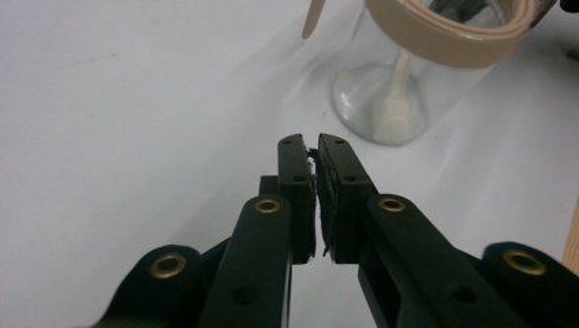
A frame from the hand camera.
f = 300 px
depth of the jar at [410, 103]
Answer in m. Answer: 0.179 m.
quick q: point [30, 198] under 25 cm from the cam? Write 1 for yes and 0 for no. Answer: 1
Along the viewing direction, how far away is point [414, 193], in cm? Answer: 19.2 cm.
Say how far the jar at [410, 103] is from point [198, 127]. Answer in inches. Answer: 5.3 in.
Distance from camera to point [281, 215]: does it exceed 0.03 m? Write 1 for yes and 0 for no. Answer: 1
